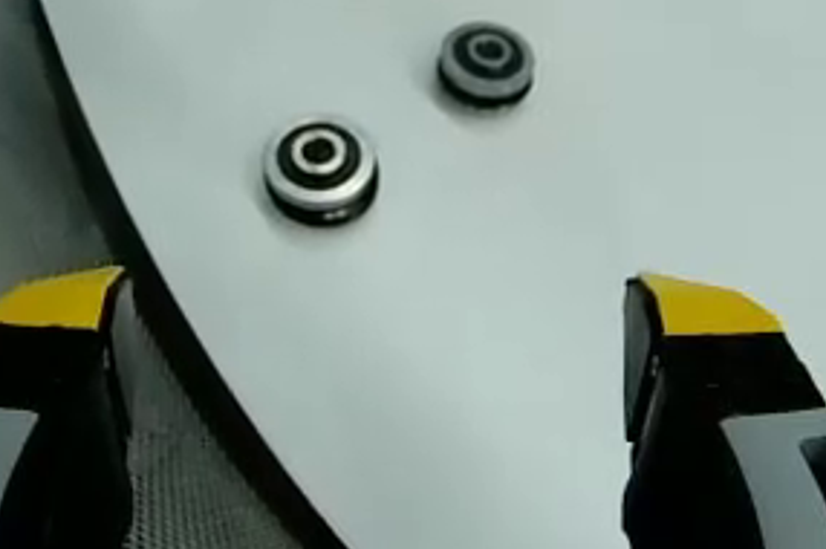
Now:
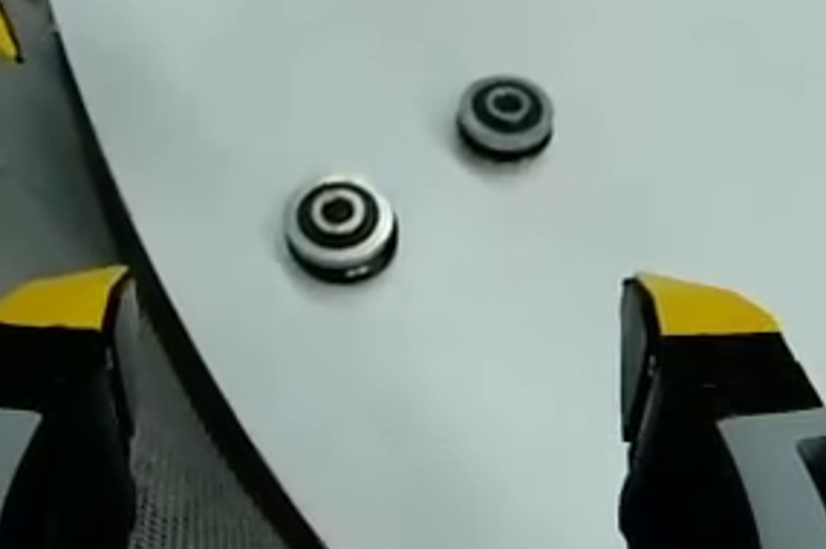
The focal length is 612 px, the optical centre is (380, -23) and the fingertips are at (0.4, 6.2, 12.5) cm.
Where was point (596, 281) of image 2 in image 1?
[575, 245]
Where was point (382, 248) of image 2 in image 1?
[362, 192]
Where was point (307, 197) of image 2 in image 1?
[287, 137]
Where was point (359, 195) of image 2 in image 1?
[340, 136]
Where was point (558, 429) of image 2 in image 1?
[544, 393]
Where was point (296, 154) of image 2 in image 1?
[273, 94]
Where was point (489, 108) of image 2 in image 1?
[471, 54]
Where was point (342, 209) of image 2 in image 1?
[322, 150]
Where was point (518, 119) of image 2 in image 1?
[499, 67]
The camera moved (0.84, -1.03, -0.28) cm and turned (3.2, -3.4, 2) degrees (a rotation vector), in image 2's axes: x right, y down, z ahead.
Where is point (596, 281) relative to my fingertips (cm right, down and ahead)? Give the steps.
Same point in image 1: (575, 245)
Lens distortion: too large to triangulate
Depth by eye ≈ 20.3 cm
Right of the camera ≈ 8.2 cm
Down from the camera ≈ 11.6 cm
Offset = (right, down, depth) - fingertips = (8.2, 11.6, 20.3) - (0.4, 6.2, 12.5) = (7.8, 5.4, 7.8) cm
Between the fingers? no
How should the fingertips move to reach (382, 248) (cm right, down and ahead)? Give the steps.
Same point in image 1: (362, 192)
Lens distortion: noticeable, but triangulation still works here
Corrected for the turn = (362, 192) rotated by (-3.2, 3.4, -2) degrees = (407, 231)
Disparity in x = 407 - 382 = 25 px
Pixels from centre = 407 - 380 = 27 px
Depth = (focal length * move right - pixels from centre * move ahead) / disparity = (612 * 0.84 - 27 * (-0.28)) / 25 = (514.08 - (-7.56)) / 25 = 521.64 / 25 = 20.9 cm
Right of the camera ≈ 0.1 cm
Down from the camera ≈ 9.9 cm
Offset = (right, down, depth) - fingertips = (0.1, 9.9, 20.9) - (0.4, 6.2, 12.5) = (-0.3, 3.7, 8.4) cm
Between the fingers? no
